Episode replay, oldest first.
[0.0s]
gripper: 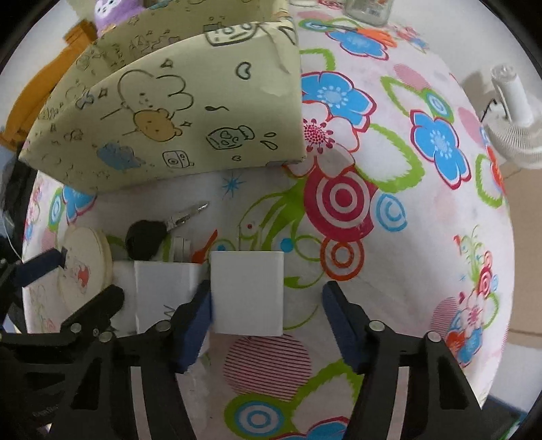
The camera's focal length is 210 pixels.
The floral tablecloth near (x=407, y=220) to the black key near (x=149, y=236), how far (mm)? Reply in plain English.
A straight line from the floral tablecloth near (x=407, y=220) to the black key near (x=149, y=236) would be 188 mm long.
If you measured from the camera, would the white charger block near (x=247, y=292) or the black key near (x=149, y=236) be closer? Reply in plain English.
Looking at the white charger block near (x=247, y=292) and the black key near (x=149, y=236), what sits nearer the lens is the white charger block.
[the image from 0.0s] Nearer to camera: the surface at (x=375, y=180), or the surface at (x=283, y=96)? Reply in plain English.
In the comparison between the surface at (x=375, y=180) and the surface at (x=283, y=96), the closer to the camera is the surface at (x=283, y=96).
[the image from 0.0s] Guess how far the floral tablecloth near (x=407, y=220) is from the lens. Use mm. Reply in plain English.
The range from the camera to the floral tablecloth near (x=407, y=220) is 127 mm.
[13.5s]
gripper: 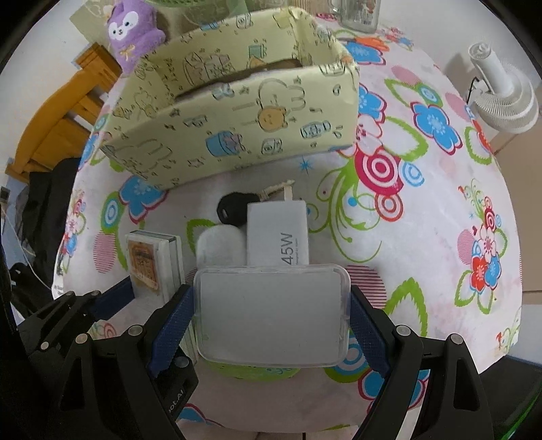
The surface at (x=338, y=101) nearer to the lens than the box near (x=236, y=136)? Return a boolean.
True
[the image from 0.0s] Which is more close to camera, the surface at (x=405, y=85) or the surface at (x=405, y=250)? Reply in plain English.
In the depth comparison of the surface at (x=405, y=85) and the surface at (x=405, y=250), the closer one is the surface at (x=405, y=250).
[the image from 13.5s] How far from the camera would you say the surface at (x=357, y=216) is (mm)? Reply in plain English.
Relative to the camera, the surface at (x=357, y=216) sits at a depth of 172 mm.
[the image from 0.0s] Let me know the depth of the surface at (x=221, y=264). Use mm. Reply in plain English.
The surface at (x=221, y=264) appears at a camera distance of 110 mm.
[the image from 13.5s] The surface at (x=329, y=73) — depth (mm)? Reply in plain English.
Seen from the camera, the surface at (x=329, y=73) lies at a depth of 95 mm.
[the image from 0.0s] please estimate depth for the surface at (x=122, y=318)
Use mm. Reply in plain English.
Judging by eye, the surface at (x=122, y=318) is 112 mm from the camera.
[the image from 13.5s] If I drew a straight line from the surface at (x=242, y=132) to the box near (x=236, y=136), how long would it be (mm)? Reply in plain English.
Measured point to point, the surface at (x=242, y=132) and the box near (x=236, y=136) are 5 mm apart.
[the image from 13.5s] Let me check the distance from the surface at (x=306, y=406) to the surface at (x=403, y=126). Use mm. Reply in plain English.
Straight-line distance, the surface at (x=306, y=406) to the surface at (x=403, y=126): 311 mm.
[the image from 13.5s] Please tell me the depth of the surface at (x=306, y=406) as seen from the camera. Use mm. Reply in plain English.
The surface at (x=306, y=406) appears at a camera distance of 142 mm.
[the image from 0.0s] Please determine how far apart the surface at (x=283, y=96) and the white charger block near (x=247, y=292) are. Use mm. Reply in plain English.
The surface at (x=283, y=96) and the white charger block near (x=247, y=292) sit about 95 mm from each other.
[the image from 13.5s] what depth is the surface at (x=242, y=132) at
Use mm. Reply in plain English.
The range from the camera to the surface at (x=242, y=132) is 139 mm.
